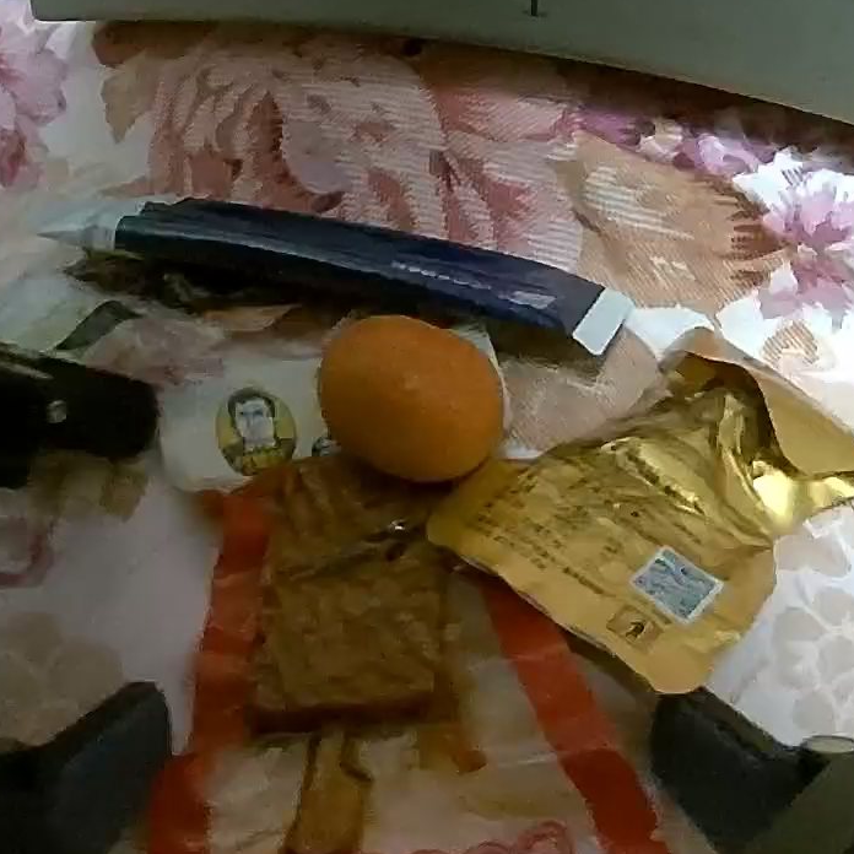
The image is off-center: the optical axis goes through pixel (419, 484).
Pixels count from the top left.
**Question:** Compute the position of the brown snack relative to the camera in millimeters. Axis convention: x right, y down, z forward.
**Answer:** [-8, 23, 162]

